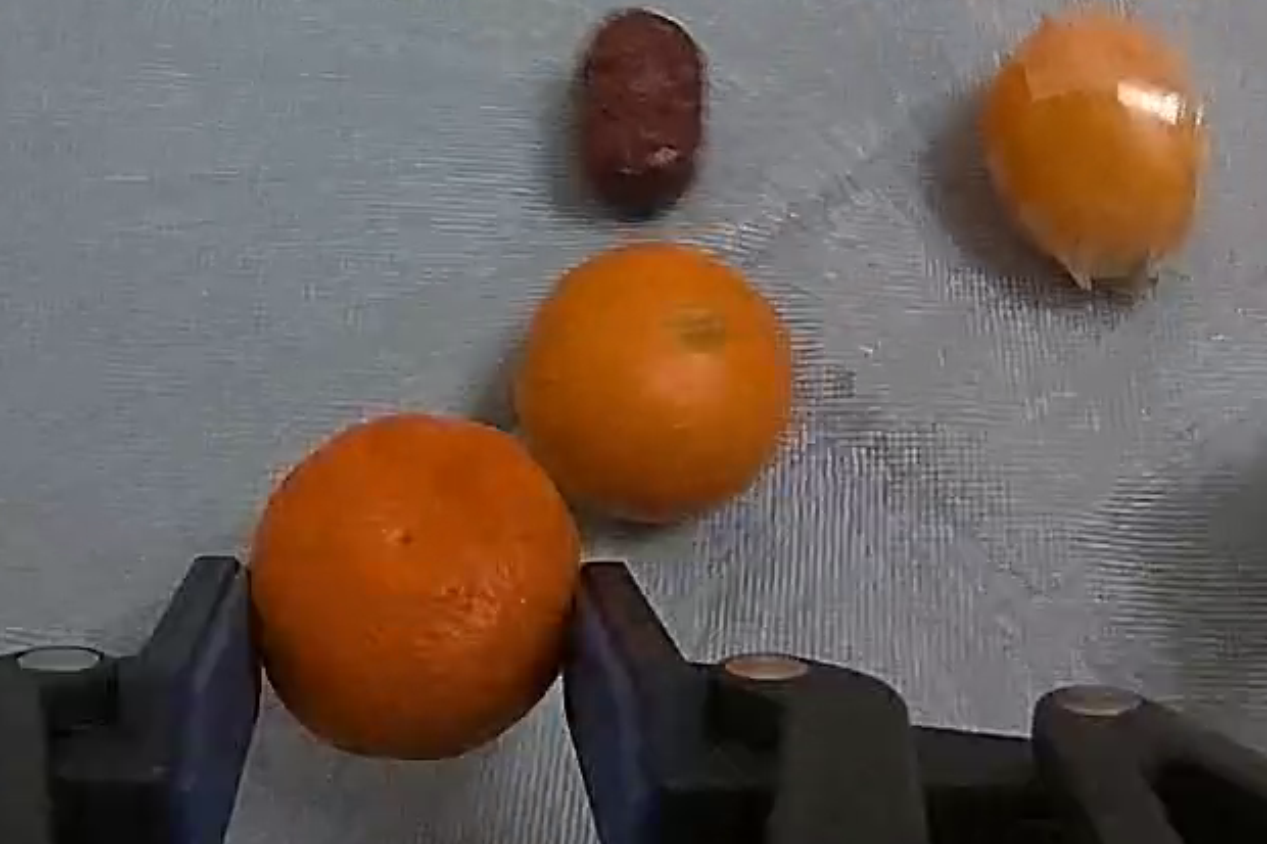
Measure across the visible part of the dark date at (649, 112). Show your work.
True size ≈ 1.9 cm
Edge pixels: (577, 112), (704, 112)
Size in the image = 704 - 577 = 127 px
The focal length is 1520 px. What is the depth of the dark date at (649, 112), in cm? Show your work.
Depth = focal length · true size / size in the image = 1520 · 1.9 / 127 = 22.7 cm
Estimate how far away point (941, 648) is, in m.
0.18
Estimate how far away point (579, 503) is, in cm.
20.2
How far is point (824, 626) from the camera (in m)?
0.19
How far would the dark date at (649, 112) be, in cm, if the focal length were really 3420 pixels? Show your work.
Depth = focal length · true size / size in the image = 3420 · 1.9 / 127 = 51.2 cm
